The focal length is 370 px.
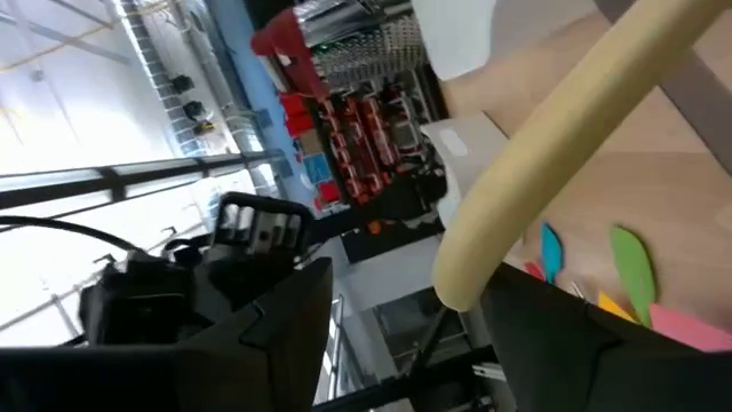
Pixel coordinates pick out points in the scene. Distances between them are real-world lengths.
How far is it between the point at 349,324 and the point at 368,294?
53.0 centimetres

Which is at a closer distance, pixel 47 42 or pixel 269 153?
pixel 47 42

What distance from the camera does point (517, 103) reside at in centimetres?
39.1

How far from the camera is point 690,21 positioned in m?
0.06

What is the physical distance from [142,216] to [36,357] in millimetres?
3597

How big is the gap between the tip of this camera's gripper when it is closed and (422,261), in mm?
5126

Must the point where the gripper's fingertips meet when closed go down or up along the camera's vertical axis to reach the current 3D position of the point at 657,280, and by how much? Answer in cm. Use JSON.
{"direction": "down", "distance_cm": 3.5}

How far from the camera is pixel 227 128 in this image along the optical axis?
3742mm

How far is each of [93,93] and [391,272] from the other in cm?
383.0

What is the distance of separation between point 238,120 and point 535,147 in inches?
162.06

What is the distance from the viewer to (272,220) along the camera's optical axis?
226 mm

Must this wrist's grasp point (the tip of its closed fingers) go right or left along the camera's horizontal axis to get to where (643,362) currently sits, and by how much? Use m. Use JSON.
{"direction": "right", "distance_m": 0.027}

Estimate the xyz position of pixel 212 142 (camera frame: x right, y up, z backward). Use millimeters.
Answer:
(-1587, 680, -3769)

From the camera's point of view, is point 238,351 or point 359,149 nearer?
point 238,351

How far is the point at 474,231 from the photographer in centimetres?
7.1

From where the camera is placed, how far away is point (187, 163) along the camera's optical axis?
2.69m

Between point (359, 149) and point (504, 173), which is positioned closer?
point (504, 173)

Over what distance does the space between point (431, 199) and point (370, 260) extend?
452.1 cm

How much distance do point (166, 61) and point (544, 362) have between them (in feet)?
13.89

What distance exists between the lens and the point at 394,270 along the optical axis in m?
5.16

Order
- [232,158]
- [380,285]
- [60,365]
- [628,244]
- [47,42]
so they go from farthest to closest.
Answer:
1. [380,285]
2. [232,158]
3. [47,42]
4. [628,244]
5. [60,365]

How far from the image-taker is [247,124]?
386.7 cm

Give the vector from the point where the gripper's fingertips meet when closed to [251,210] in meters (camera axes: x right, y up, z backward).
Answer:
(-0.080, 0.018, -0.112)

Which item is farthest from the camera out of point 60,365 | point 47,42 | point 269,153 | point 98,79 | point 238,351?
point 269,153

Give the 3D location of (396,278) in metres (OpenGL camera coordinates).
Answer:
(0.400, -0.971, -5.182)

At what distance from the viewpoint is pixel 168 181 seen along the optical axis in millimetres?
2385

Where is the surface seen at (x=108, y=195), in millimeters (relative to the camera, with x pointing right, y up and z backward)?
(-1254, 68, -1774)
